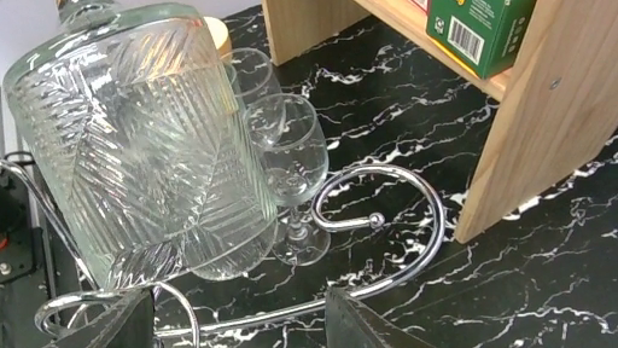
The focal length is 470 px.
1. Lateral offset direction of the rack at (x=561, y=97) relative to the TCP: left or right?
Right
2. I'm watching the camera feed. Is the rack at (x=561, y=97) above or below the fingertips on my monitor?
Above
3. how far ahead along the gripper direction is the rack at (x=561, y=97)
9.6 inches
